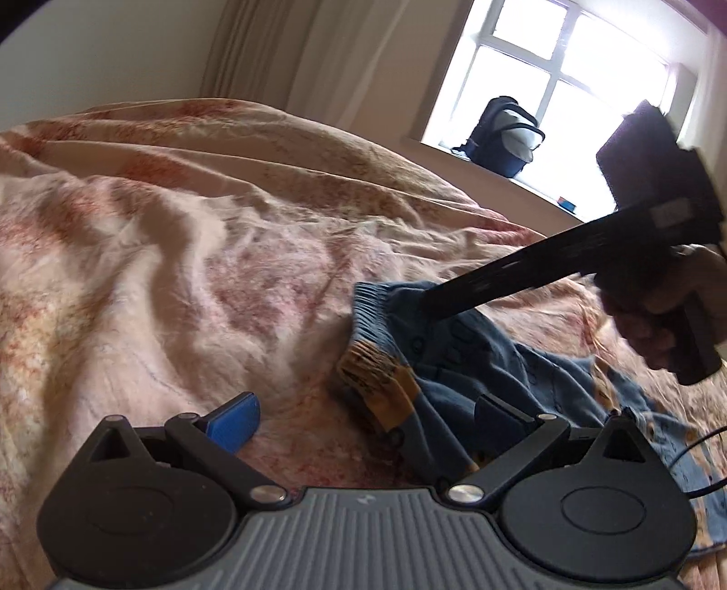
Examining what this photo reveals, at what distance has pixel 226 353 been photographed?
0.538ft

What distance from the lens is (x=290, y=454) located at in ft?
0.435

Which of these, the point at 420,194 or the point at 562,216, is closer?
the point at 420,194

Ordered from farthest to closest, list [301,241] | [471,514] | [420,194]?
[420,194] → [301,241] → [471,514]

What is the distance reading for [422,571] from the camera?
0.040 meters

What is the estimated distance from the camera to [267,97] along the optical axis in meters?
1.503

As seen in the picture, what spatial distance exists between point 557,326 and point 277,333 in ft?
0.941

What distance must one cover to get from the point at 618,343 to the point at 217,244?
45.9 cm

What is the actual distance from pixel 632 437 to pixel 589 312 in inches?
14.46

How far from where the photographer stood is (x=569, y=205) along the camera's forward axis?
1.624 metres

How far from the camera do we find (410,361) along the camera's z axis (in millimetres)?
182

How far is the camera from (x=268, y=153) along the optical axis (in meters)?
0.395

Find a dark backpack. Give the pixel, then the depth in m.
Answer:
[505, 136], 1.438 m

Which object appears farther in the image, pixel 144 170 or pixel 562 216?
pixel 562 216

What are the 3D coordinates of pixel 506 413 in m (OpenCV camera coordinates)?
(0.050, 0.036, 0.112)

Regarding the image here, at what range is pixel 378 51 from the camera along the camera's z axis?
127.4 centimetres

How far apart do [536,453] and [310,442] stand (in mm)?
99

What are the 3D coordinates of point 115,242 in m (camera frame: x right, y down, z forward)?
(-0.186, -0.052, 0.193)
